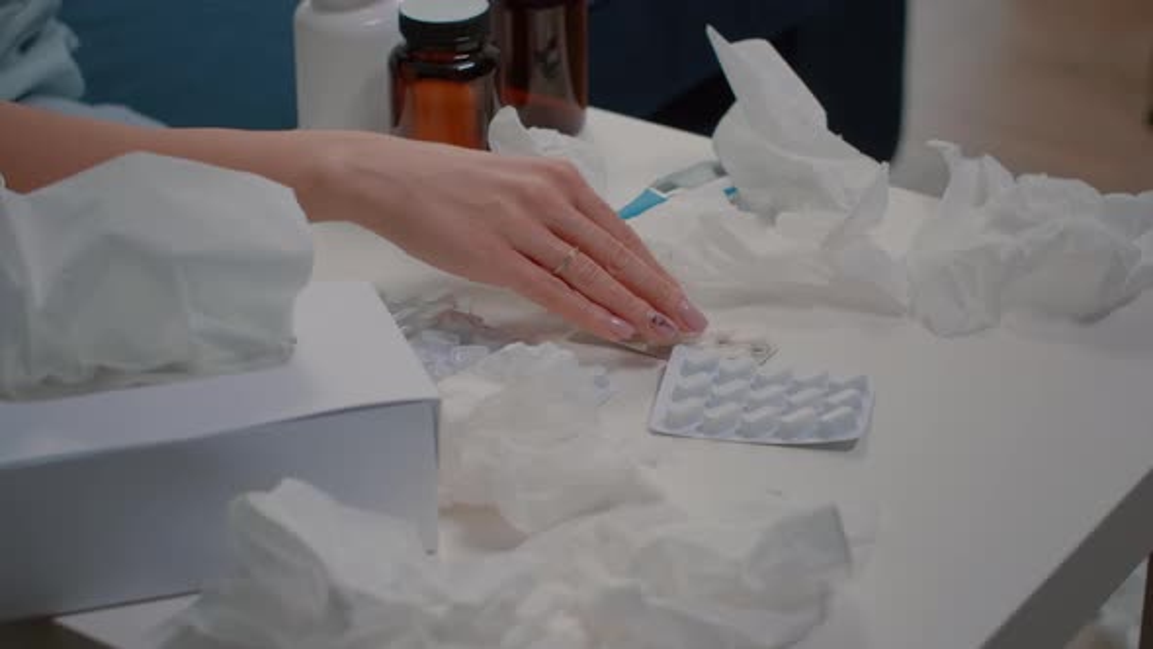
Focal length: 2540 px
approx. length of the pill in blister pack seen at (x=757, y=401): 82 mm
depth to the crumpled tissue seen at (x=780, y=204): 1123 mm
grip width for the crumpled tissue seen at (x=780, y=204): 105 mm
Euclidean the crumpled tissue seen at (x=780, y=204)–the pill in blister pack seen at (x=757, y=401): 160 mm
